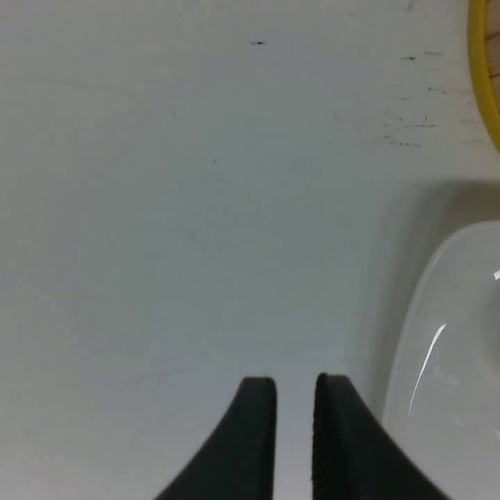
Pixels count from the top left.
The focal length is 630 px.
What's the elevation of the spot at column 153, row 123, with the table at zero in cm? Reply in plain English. Relative to the table, the height of the spot at column 153, row 123 is 0.0cm.
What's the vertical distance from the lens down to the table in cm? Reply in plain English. The lens's height over the table is 30.8cm.
